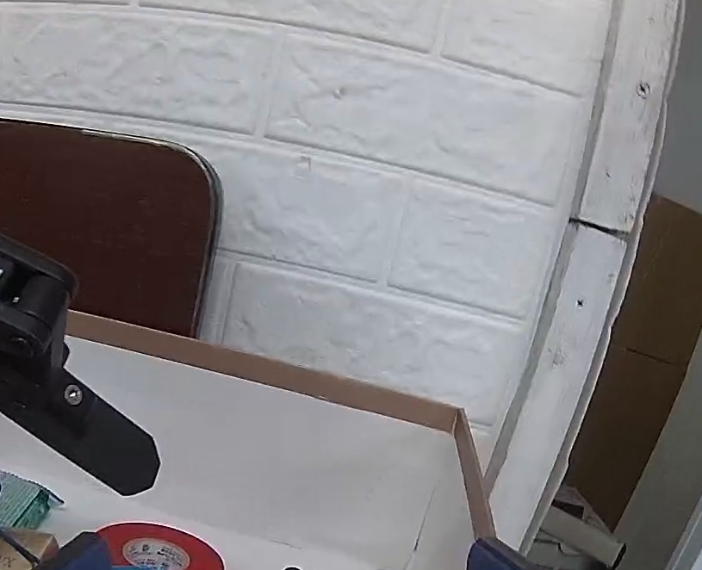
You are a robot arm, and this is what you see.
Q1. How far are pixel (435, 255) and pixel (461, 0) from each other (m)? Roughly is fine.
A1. 0.17

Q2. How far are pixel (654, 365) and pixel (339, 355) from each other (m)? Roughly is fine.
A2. 1.13

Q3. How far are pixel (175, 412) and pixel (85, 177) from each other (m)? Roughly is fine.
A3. 0.15

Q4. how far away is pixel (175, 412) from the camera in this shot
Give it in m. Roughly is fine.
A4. 0.36

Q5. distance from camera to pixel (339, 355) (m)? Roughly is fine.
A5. 0.42

